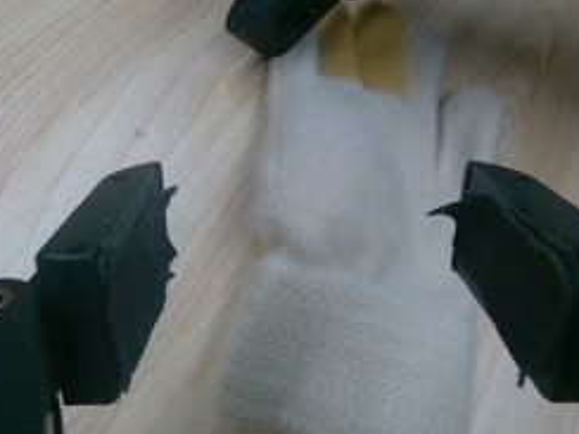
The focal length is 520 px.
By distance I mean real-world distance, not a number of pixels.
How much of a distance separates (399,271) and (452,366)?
33mm

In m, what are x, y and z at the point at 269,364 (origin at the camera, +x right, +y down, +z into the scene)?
(-0.006, 0.042, 0.147)

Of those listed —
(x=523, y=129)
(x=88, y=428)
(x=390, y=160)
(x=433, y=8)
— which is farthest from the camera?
(x=433, y=8)

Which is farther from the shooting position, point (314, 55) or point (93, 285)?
point (314, 55)

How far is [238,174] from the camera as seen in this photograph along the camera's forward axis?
194 millimetres

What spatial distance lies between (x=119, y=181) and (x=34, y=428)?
54 mm

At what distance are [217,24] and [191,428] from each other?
0.169m

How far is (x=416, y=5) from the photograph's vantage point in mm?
264

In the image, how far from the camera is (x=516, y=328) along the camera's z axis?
0.086 meters

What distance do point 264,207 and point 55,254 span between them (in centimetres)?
10.0

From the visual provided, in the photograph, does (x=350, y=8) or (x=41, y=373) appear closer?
(x=41, y=373)

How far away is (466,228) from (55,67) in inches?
6.84

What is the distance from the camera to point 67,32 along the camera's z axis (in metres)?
0.211

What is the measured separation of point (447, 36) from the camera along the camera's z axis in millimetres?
256

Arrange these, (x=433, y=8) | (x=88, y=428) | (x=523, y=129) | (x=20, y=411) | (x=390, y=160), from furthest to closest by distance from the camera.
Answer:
(x=433, y=8), (x=523, y=129), (x=390, y=160), (x=88, y=428), (x=20, y=411)

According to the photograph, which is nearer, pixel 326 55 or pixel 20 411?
pixel 20 411

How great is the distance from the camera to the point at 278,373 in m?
0.146

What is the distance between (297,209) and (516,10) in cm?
19.9

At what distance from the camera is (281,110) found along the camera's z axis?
19.4 centimetres

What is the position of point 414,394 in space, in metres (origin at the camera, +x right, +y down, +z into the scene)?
(0.037, 0.052, 0.153)

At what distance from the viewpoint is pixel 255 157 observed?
0.653 ft

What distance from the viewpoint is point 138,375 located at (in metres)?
0.153

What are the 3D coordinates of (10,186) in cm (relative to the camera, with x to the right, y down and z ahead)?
(-9.6, -1.1, 17.4)
